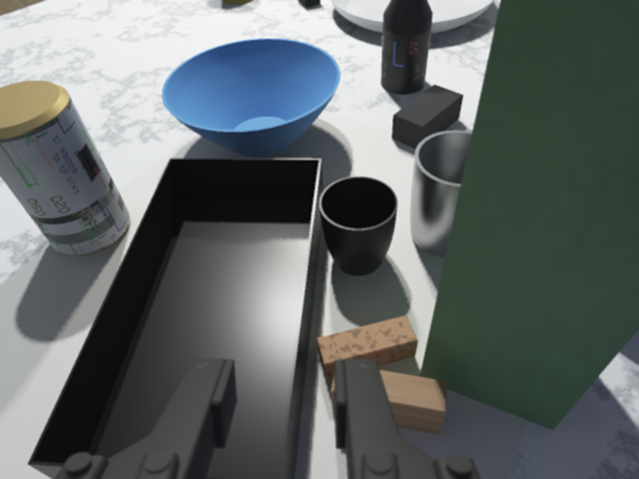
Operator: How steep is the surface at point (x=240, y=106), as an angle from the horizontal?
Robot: Approx. 48 degrees
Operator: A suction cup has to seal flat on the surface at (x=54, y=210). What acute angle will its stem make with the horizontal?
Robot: Approx. 0 degrees
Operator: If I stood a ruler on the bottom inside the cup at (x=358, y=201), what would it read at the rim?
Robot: Approx. 2.2 inches
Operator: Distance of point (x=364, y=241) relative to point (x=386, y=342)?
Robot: Approx. 2.6 inches
